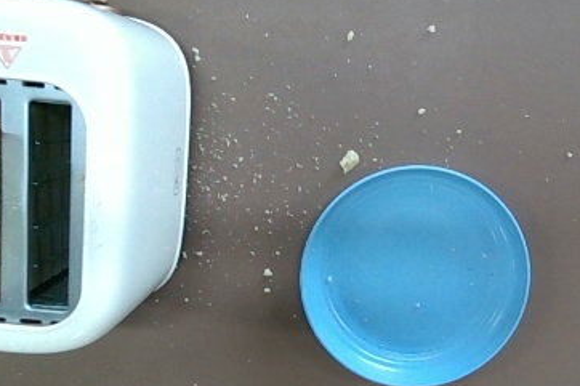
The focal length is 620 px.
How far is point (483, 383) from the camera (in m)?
0.578
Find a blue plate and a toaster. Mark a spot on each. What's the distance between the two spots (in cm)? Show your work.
Blue plate: pixel (417, 255), depth ≈ 54.8 cm
Toaster: pixel (82, 82), depth ≈ 36.0 cm
Difference across the image ≈ 23.9 cm
Depth difference = 54.8 − 36.0 = 18.8 cm
Total distance = √(difference across the image² + depth difference²) = √(23.9² + 18.8²) = 30.4 cm
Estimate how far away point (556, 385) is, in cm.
58.2
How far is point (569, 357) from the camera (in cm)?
57.8
